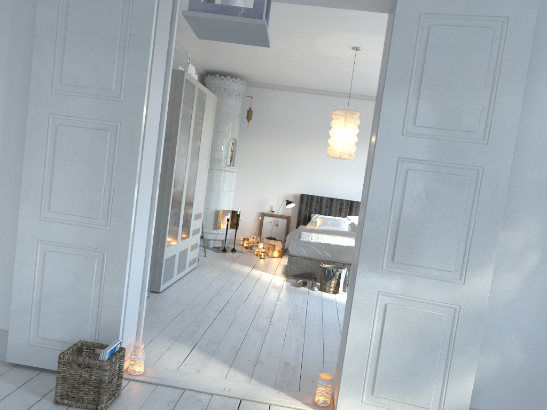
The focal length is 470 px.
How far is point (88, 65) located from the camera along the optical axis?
103 inches

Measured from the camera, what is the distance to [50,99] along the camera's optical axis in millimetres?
2638

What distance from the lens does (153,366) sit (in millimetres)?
3025

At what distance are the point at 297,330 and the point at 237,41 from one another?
308 centimetres

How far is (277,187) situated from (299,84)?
177 centimetres

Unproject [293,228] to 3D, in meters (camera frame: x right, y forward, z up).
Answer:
(0.35, 8.26, -0.25)

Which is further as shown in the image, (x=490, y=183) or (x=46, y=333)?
(x=46, y=333)

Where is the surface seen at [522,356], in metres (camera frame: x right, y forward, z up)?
(1.35, 2.58, -0.78)

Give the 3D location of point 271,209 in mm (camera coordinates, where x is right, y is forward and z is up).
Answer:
(-42, 8280, 82)

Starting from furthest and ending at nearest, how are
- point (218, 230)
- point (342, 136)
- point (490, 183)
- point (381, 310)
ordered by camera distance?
point (218, 230) > point (342, 136) > point (381, 310) > point (490, 183)

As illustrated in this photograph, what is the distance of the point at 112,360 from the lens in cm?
245

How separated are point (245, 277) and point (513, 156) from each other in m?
3.91

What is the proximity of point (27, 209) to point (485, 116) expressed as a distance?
2.52 metres

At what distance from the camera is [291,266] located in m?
6.09

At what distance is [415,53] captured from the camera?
2430 millimetres

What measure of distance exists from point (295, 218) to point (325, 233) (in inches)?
59.7

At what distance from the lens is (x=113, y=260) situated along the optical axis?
267 cm

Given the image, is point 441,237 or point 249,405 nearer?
point 441,237

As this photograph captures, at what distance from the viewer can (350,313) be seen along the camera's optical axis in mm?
2654

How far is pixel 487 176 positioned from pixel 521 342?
3.10 feet

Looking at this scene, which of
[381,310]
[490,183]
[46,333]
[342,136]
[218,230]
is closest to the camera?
[490,183]

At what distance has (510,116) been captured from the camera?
233 centimetres

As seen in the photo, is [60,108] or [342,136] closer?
[60,108]
